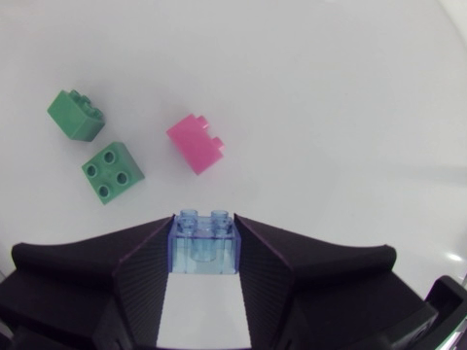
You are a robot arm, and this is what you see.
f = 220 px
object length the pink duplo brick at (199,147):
3.0 centimetres
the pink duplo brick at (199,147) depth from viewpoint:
12.7 centimetres
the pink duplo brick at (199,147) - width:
1.8 centimetres
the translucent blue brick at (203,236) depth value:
8.9 centimetres
